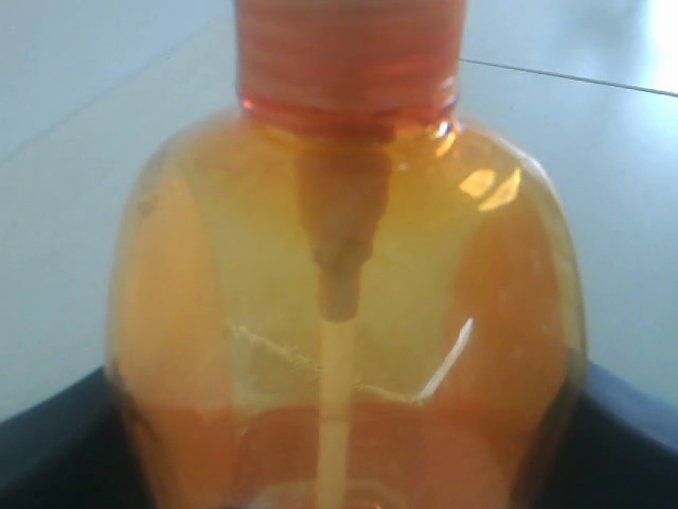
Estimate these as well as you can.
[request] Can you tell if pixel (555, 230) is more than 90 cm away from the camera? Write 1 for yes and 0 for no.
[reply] 0
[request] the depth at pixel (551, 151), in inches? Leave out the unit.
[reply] 16
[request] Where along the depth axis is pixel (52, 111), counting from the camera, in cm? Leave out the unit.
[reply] 51
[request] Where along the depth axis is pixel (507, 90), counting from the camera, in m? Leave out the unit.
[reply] 0.48
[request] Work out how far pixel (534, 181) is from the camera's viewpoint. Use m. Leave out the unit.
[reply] 0.39
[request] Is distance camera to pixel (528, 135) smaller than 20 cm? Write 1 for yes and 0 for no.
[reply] 0
